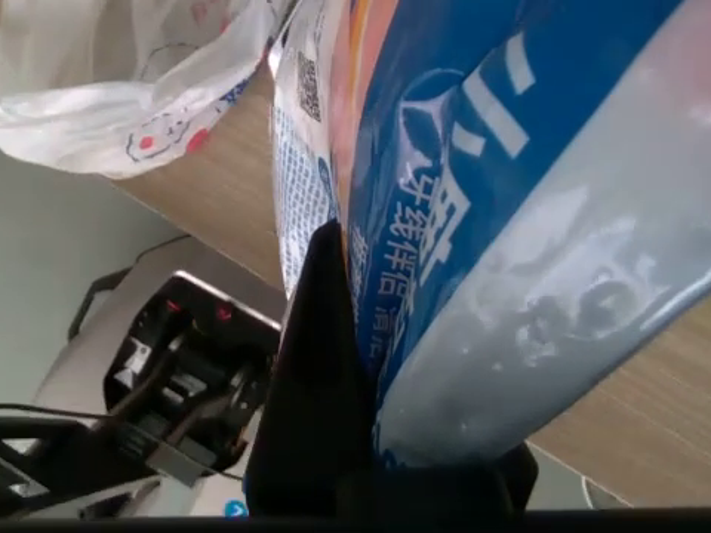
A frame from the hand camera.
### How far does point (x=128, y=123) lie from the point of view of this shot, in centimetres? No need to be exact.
36

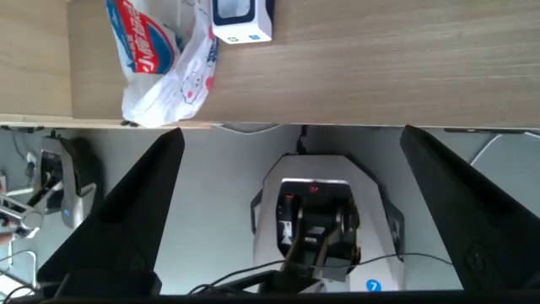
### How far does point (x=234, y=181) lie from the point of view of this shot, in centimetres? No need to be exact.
137

